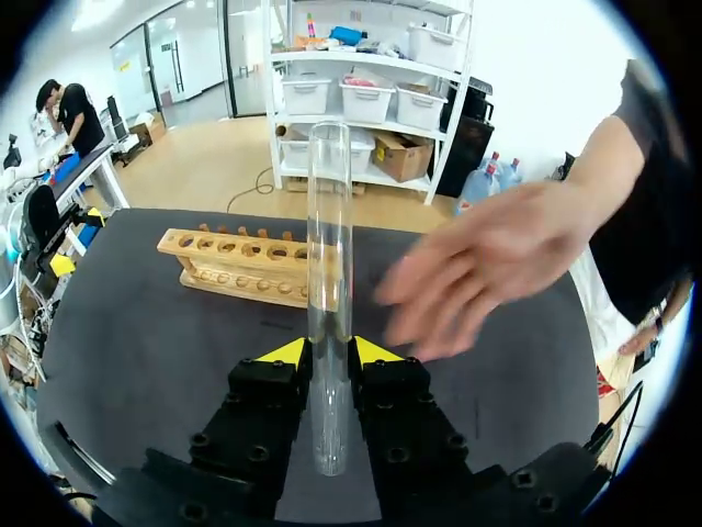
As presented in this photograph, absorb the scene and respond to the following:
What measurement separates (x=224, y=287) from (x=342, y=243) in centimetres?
23.6

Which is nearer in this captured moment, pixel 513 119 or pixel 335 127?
pixel 335 127

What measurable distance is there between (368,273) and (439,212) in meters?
1.50

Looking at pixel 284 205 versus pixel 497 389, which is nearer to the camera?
pixel 497 389

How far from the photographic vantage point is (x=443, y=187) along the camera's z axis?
5.456 ft

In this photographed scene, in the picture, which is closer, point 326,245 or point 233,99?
point 326,245

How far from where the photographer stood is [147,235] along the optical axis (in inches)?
13.59

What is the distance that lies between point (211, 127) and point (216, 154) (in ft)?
3.37

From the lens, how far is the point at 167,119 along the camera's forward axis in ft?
9.48

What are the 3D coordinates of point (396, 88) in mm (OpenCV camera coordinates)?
(338, -939, 1026)

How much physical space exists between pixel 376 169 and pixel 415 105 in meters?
0.58

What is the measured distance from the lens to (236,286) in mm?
285

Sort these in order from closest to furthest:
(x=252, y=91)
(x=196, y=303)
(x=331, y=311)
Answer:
(x=331, y=311) → (x=196, y=303) → (x=252, y=91)

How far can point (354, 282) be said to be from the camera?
1.040ft

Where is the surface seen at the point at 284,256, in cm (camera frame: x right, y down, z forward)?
(-5.4, 0.1, 23.9)

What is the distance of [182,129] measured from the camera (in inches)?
106.77

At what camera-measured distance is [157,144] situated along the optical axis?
2447mm

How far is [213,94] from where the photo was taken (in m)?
3.19

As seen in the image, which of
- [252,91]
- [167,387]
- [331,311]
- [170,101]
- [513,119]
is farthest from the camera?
[170,101]

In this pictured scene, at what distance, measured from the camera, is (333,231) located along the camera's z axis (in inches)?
4.29

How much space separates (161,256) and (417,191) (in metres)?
1.78

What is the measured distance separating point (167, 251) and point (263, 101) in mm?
3436

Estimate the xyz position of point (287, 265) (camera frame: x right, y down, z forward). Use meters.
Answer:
(-0.048, 0.010, 0.226)
